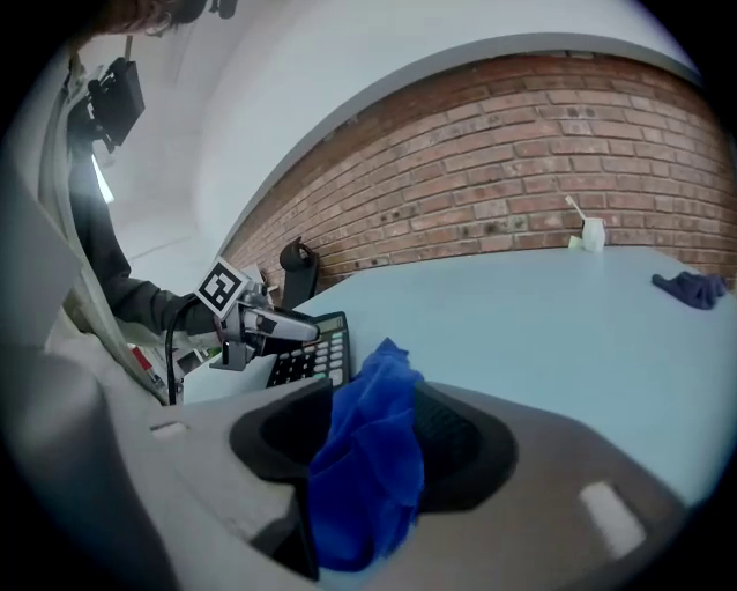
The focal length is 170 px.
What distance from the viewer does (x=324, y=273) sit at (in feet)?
3.515

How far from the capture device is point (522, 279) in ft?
1.029

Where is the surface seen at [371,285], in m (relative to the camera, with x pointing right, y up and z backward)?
(0.010, 0.036, -0.598)

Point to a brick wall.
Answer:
(555, 160)

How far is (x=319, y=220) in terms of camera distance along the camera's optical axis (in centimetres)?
91.5

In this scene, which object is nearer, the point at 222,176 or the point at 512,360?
the point at 512,360

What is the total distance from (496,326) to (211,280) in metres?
0.411

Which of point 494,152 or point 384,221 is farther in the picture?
point 384,221

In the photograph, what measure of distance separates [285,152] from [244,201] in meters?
0.667

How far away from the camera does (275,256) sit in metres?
1.343

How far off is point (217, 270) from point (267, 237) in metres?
1.366

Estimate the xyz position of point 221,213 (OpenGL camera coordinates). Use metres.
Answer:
(-1.572, 0.878, -1.442)

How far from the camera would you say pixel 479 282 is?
36.6 centimetres

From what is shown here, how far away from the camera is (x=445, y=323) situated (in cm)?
28.0

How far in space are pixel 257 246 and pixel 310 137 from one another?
1224 millimetres

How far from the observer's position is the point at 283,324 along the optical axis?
0.232 m

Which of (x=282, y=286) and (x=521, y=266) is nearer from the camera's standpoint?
(x=521, y=266)

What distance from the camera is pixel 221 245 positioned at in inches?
71.58
